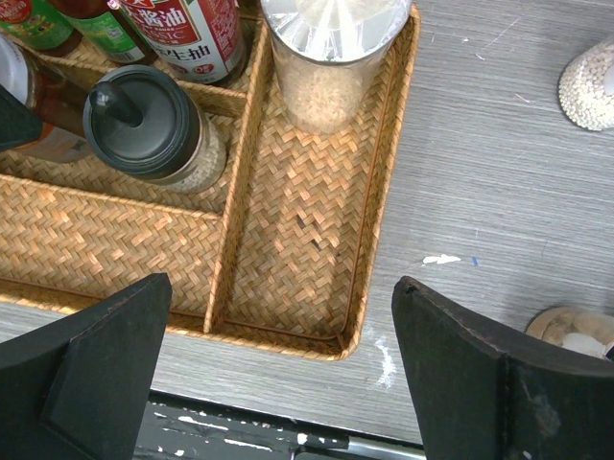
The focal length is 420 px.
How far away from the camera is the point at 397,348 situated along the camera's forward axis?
1.109 feet

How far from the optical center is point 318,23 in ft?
0.602

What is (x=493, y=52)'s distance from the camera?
34.2 centimetres

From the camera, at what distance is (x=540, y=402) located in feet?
0.214

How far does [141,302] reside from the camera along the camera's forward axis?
0.393 feet

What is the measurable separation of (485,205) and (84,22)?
0.318m

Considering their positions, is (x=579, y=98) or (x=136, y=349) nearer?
(x=136, y=349)

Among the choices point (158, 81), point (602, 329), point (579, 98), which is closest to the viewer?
point (158, 81)

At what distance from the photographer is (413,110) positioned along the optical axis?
1.118 ft

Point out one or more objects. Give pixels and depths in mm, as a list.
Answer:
- red-labelled bottle (185, 34): 235 mm
- table (498, 192): 341 mm

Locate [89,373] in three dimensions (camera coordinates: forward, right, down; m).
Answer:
(0.088, -0.048, 0.032)

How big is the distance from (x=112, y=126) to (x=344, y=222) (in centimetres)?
18.6

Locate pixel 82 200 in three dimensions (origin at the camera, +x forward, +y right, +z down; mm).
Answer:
(334, -187, -24)

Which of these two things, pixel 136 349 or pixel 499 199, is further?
pixel 499 199

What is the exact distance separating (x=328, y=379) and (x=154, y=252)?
176 millimetres

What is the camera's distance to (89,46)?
33.5cm

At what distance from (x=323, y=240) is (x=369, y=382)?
12.2cm

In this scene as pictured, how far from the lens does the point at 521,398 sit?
0.070 m
